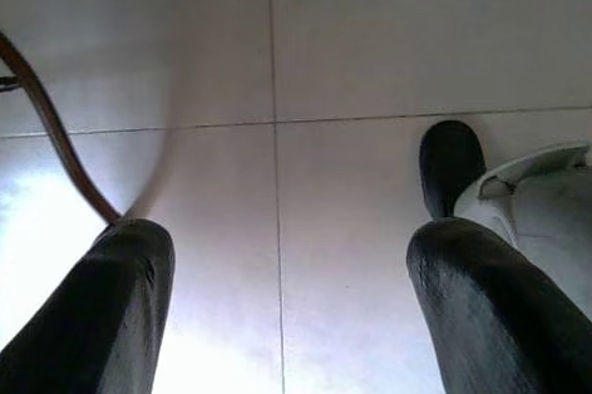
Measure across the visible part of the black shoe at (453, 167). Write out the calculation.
Physical size ≈ 7.0 cm
Edges: (421, 172), (484, 163)
Size in pixels = √((484 − 421)² + (172 − 163)²) = 64 px
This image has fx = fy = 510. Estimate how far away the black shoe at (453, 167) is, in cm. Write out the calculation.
Distance from the camera = focal length × physical size ÷ size in pixels = 510 × 7.0 ÷ 64 = 55.8 cm
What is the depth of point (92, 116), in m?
0.713
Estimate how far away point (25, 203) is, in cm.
76.7
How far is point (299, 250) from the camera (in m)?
0.689
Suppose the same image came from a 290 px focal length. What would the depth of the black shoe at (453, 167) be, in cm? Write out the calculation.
Distance from the camera = focal length × physical size ÷ size in pixels = 290 × 7.0 ÷ 64 = 31.7 cm
